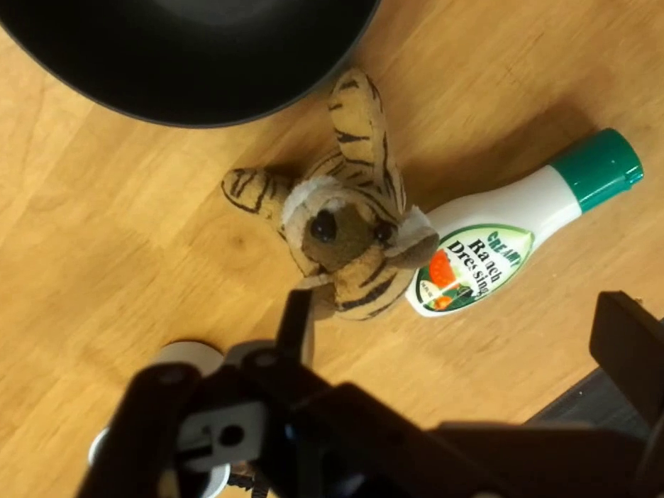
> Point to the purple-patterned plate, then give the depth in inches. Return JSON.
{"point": null, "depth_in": null}
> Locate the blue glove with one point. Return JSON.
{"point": null}
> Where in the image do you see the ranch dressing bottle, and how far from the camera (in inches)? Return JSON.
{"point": [516, 220], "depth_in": 11.1}
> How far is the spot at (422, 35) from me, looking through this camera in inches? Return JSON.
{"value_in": 10.8}
